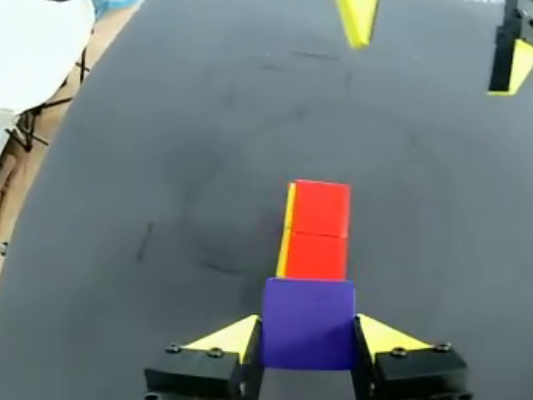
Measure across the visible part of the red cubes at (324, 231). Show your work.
True size ≈ 3.4 cm
Opposite edges: (285, 228), (348, 233)
Apparent size = sqrt((348 - 285)^2 + (233 - 228)^2) = 63 px
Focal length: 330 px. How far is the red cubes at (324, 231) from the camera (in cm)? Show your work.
Depth = focal length * true size / apparent size = 330 * 3.4 / 63 = 17.8 cm
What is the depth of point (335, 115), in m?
0.35
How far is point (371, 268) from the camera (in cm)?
28.6
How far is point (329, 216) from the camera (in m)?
0.18
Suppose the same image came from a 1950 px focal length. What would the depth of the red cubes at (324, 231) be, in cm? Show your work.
Depth = focal length * true size / apparent size = 1950 * 3.4 / 63 = 105.2 cm
